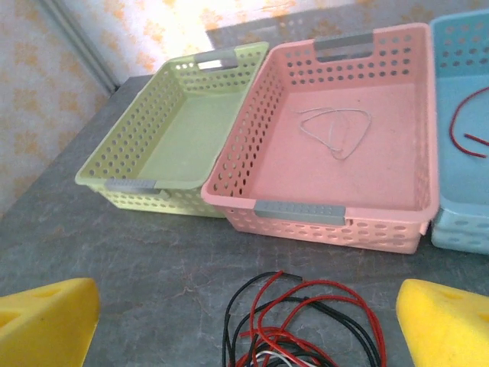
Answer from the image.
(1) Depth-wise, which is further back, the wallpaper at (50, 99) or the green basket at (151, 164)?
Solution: the wallpaper
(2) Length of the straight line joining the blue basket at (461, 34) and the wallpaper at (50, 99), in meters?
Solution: ~0.785 m
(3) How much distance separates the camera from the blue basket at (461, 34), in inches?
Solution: ~14.5 in
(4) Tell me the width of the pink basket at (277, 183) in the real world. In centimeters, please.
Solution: ~20.8 cm
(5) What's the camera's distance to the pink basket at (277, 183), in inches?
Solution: ~15.1 in
